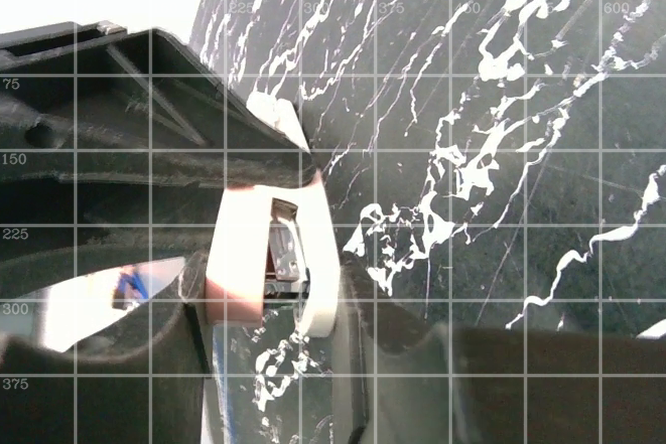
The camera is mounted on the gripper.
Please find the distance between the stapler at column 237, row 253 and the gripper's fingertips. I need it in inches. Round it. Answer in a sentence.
Distance is 1 inch.

